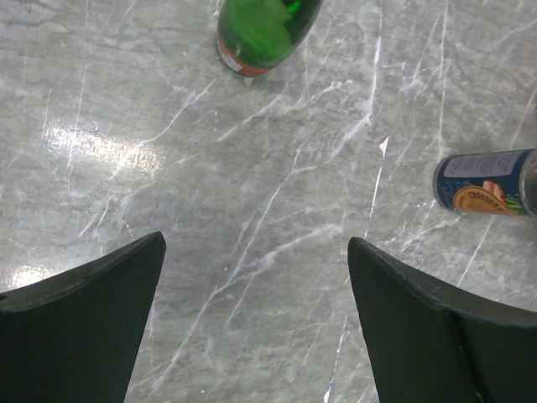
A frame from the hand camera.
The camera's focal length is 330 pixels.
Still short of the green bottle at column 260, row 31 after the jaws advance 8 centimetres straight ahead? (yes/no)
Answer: yes
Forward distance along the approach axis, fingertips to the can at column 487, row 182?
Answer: 16.0 centimetres
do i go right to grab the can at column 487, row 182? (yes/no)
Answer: yes
